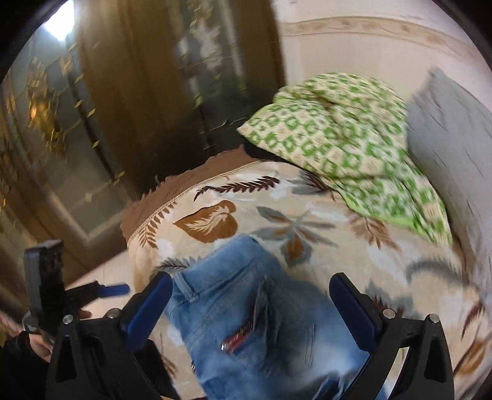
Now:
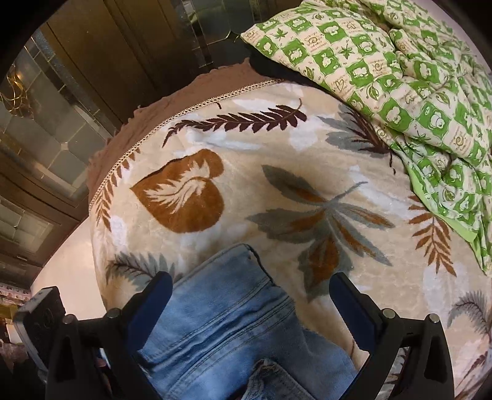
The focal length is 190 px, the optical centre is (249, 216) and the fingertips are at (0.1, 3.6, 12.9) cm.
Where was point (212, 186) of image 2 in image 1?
[231, 217]
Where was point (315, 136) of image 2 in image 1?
[285, 190]
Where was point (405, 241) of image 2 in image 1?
[347, 233]
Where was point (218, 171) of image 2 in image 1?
[233, 209]
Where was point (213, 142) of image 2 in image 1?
[227, 198]
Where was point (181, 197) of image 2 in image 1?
[213, 224]
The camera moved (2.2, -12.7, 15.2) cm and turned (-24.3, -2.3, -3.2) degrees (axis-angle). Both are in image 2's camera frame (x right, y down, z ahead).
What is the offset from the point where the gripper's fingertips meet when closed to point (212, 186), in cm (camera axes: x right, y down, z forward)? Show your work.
Match in image 1: (231, 217)
Lens distortion: small
Without the rotation = (231, 217) rotated by (24.3, 2.3, 3.2) degrees = (240, 131)
Disparity in y = 131 - 186 = -55 px
Pixels from centre = 131 - 216 = -85 px
Depth = (focal length * move down - pixels from centre * move ahead) / disparity = (190 * (-12.7) - (-85) * 15.2) / (-55) = (-2413 - (-1292)) / (-55) = -1121 / (-55) = 20.4 cm
Right of the camera = (x - centre x) * depth / focal length = (212 - 249) * 20.4 / 190 = -4.0 cm
Down from the camera = (y - centre y) * depth / focal length = (186 - 216) * 20.4 / 190 = -3.2 cm
From the fingertips = (right, down, depth) - fingertips = (-4.0, -3.2, 20.4) - (0.1, 3.6, 12.9) = (-4.1, -6.8, 7.5) cm
Between the fingers? no
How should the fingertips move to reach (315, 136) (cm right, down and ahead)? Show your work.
Match in image 1: (285, 190)
Lens distortion: too large to triangulate
Depth by eye ≈ 23.3 cm
Right of the camera ≈ 9.1 cm
Down from the camera ≈ -11.1 cm
From the fingertips = (right, down, depth) - fingertips = (9.1, -11.1, 23.3) - (0.1, 3.6, 12.9) = (9.0, -14.7, 10.4) cm
Between the fingers? no
